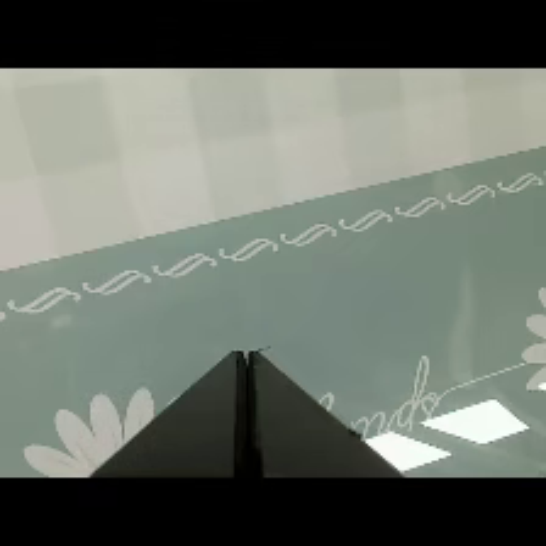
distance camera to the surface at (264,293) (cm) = 32
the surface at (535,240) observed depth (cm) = 37
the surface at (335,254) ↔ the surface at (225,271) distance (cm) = 6
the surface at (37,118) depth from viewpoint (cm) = 27
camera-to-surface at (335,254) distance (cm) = 33
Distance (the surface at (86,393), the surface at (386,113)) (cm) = 22
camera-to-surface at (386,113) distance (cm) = 32
